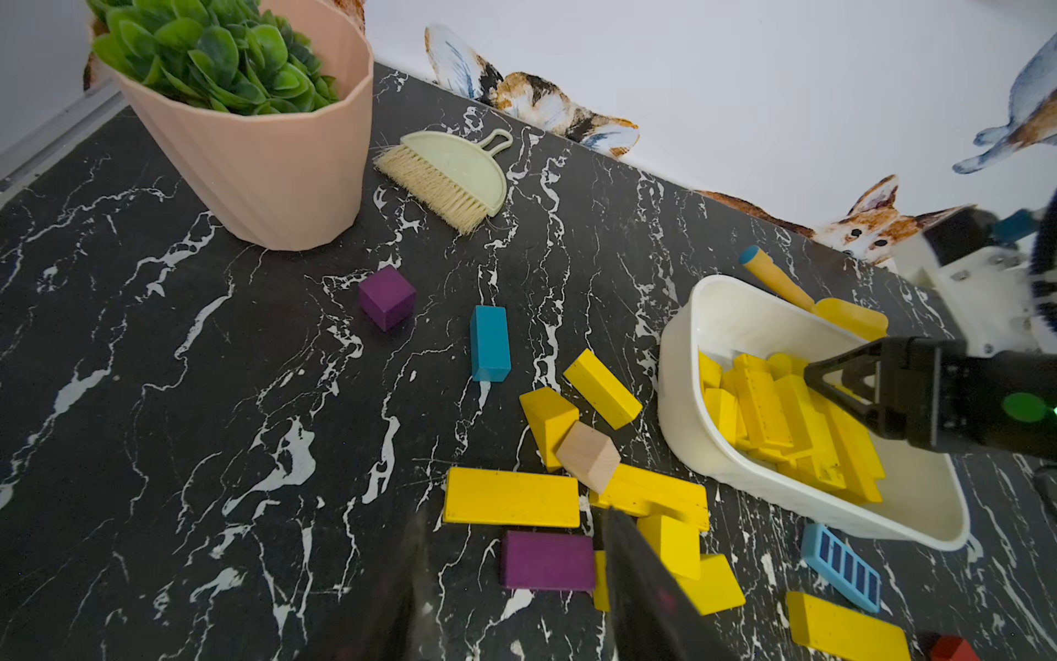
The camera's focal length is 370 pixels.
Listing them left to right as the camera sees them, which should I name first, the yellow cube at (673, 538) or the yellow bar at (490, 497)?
the yellow bar
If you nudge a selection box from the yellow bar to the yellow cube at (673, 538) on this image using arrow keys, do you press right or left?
right
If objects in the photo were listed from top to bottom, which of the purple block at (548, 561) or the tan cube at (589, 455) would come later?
the purple block
